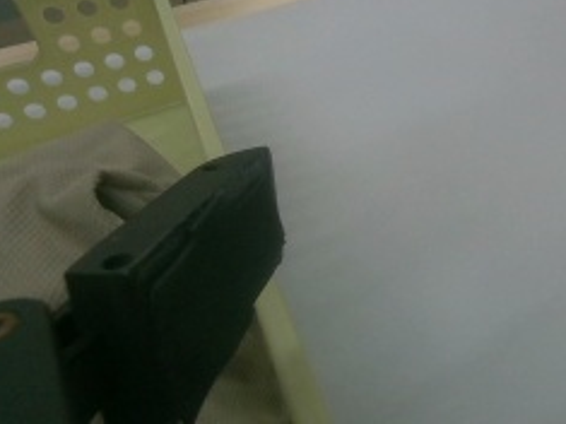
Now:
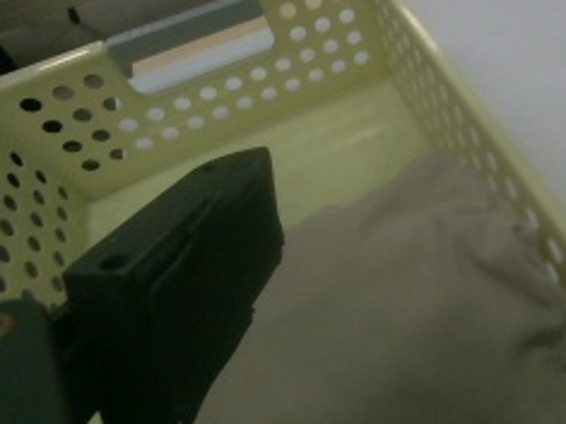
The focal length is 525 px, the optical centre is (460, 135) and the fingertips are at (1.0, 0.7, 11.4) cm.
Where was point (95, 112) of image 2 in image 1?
out of view
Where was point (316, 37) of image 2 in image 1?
[94, 49]
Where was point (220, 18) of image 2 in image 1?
out of view
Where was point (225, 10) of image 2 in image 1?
out of view
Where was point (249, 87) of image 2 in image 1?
[5, 102]
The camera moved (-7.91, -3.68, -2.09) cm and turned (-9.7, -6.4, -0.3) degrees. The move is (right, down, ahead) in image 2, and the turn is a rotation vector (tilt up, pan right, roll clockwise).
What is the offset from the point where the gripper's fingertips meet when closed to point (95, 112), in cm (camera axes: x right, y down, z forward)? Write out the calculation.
Same point in image 1: out of view, so can't triangulate
Depth ≈ 27.4 cm
Right of the camera ≈ -19.3 cm
Down from the camera ≈ -1.2 cm
Offset = (right, down, depth) − fingertips = (-19.3, -1.2, 27.4) − (1.0, 0.7, 11.4) = (-20.3, -1.9, 16.0) cm
Between the fingers? no
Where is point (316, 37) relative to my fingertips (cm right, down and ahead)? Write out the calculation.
Same point in image 1: (94, 49)
Lens distortion: small
With the camera's turn undone = (94, 49) rotated by (9.7, 6.4, 0.3) degrees = (163, -38)
Shift in x = 163 − 316 = -153 px
Pixels from centre = 163 − 460 = -297 px
Depth = (focal length × move right − pixels from centre × move ahead) / shift = (525 × (-7.91) − (-297) × (-2.09)) / (-153) = (-4152.75 − 620.73) / (-153) = -4773.48 / (-153) = 31.2 cm
Right of the camera = (x − centre x) × depth / focal length = (316 − 460) × 31.2 / 525 = -8.6 cm
Down from the camera = (y − centre y) × depth / focal length = (37 − 135) × 31.2 / 525 = -5.8 cm
Offset = (right, down, depth) − fingertips = (-8.6, -5.8, 31.2) − (1.0, 0.7, 11.4) = (-9.6, -6.5, 19.8) cm
Between the fingers? no
